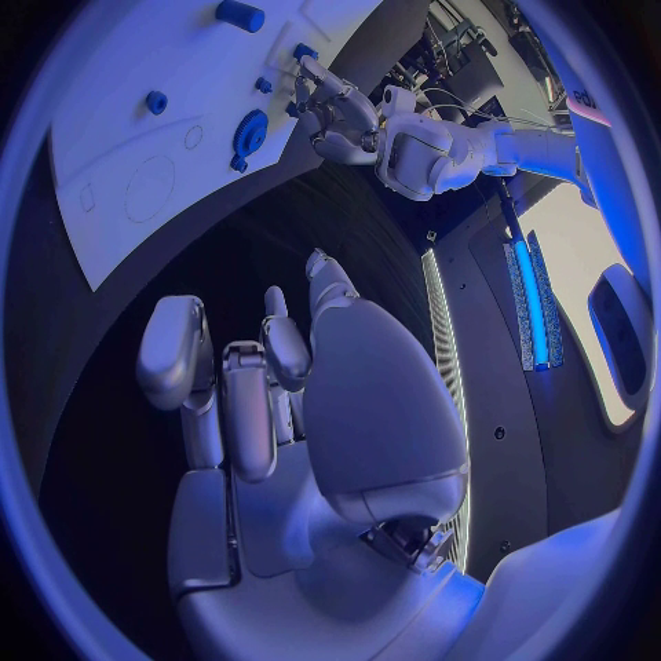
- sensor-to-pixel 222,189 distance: 0.27 m.
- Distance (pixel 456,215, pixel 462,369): 1.97 m.
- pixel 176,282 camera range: 0.25 m.
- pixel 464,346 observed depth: 1.37 m.
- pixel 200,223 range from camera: 0.26 m.
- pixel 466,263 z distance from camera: 1.77 m.
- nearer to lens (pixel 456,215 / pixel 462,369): Pixel 462,369.
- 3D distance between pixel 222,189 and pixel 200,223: 0.06 m.
